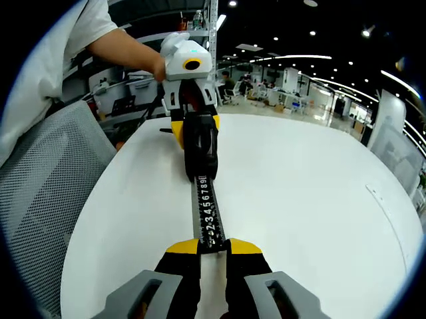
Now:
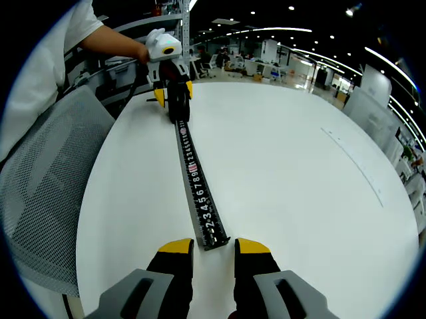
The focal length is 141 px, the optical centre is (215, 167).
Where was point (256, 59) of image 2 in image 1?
[278, 88]
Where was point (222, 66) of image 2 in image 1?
[245, 94]
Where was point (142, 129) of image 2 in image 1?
[144, 179]
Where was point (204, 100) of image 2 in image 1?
[231, 140]
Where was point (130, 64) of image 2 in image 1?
[152, 81]
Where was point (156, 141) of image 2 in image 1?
[158, 210]
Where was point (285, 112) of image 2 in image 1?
[330, 165]
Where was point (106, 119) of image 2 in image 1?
[104, 149]
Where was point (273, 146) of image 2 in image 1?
[326, 232]
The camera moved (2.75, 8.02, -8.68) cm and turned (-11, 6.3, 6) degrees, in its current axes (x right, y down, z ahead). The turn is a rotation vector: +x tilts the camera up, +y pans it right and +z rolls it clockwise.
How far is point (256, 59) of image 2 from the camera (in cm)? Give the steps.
Same point in image 1: (278, 88)
Lens distortion: too large to triangulate
Estimated depth ≈ 389.7 cm
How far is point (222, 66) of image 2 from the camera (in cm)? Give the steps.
Same point in image 1: (245, 94)
Lens distortion: too large to triangulate
Estimated depth ≈ 414.5 cm
